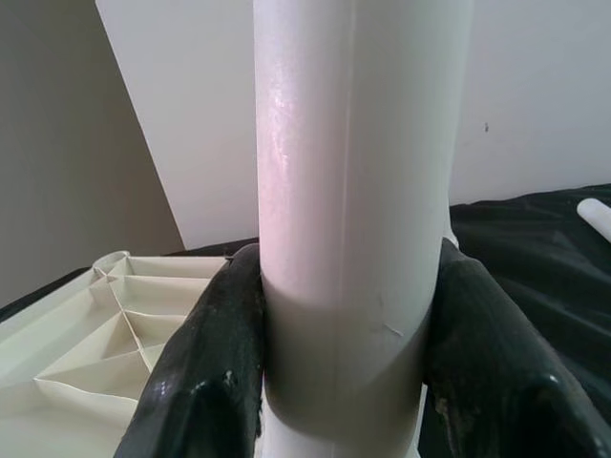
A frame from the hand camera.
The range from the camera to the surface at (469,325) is 62 mm.
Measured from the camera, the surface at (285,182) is 65 mm away.
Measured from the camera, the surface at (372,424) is 72 mm away.
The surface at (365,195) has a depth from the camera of 61 mm.
